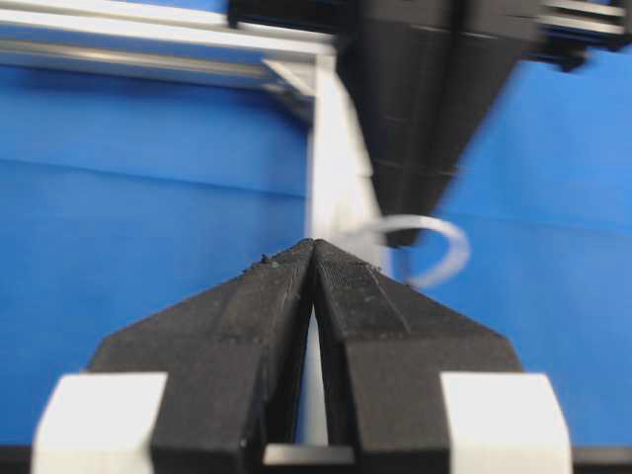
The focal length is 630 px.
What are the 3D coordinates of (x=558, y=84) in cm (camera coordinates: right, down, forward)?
(16.4, -9.6, 40.5)

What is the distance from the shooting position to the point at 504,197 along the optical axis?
13.09 inches

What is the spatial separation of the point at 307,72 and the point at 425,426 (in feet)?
0.97

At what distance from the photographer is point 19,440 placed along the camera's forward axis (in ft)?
0.72

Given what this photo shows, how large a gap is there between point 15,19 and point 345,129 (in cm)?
18.2

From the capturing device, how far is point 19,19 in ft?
1.07

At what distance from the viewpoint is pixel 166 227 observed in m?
0.29

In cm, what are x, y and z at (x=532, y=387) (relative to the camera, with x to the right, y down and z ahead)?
(2.4, 1.7, 6.7)

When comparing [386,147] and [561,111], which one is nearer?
[386,147]

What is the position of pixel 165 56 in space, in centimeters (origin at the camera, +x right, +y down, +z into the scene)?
(-7.6, -9.7, 34.4)

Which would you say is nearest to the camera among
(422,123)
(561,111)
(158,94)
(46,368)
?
(422,123)

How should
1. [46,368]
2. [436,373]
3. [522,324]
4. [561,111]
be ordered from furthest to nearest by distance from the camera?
[561,111], [522,324], [46,368], [436,373]

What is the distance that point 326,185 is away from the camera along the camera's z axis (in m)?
0.30

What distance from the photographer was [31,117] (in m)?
0.32

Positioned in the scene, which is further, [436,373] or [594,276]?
[594,276]

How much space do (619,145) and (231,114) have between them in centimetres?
23.0

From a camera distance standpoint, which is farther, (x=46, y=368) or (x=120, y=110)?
(x=120, y=110)

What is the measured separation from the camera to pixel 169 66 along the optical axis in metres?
0.34

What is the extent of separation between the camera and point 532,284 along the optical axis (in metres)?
0.30

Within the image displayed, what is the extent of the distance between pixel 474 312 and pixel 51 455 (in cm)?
24.3

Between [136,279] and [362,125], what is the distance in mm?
126

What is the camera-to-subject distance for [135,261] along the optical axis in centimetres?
27.5

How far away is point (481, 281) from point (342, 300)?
8.28 inches
